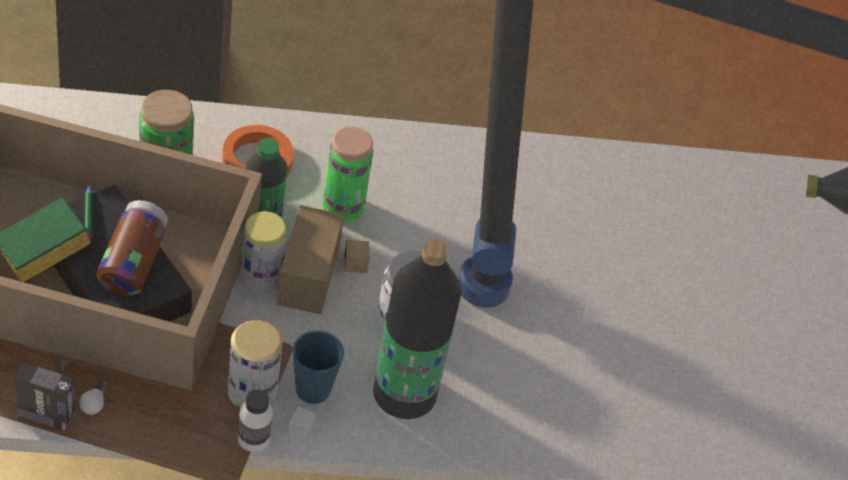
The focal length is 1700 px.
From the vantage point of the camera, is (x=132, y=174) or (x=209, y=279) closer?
(x=209, y=279)

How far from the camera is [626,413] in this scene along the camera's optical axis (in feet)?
7.713

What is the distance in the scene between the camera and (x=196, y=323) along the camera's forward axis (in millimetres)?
2206

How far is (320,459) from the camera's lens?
2.240 m

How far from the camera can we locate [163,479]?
325.8 centimetres

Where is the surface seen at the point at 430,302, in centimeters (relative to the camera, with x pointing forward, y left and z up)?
(211.4, -0.8, -7.8)

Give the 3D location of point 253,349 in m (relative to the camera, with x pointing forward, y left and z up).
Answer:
(2.188, 0.219, -0.141)

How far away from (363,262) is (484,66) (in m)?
1.742

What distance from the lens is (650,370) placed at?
2404 mm

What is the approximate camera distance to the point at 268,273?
2.368 metres

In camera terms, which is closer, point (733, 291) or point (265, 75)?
point (733, 291)

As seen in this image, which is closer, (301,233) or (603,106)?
(301,233)

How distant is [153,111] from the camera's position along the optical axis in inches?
95.66

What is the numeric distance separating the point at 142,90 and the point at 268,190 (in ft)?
3.947

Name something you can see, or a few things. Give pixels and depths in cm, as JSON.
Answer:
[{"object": "can", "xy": [254, 360], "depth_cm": 218.2}, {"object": "bulb", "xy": [93, 399], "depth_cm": 221.8}]

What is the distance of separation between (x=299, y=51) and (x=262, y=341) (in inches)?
76.38

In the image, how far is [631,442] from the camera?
7.615ft

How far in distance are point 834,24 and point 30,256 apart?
1082 millimetres
